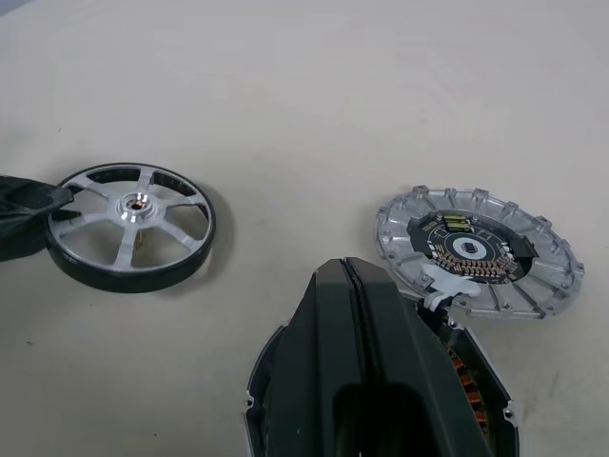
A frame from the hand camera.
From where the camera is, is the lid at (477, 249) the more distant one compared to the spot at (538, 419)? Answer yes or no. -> Yes.
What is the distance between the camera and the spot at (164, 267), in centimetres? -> Somewhere near 17.4 centimetres.
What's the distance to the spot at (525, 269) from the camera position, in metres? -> About 0.165 metres.
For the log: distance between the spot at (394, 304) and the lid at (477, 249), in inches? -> Roughly 4.9 inches in a straight line.
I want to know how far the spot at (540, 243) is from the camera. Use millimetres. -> 174 millimetres from the camera.
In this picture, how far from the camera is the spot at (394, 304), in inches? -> Close to 2.7 inches.
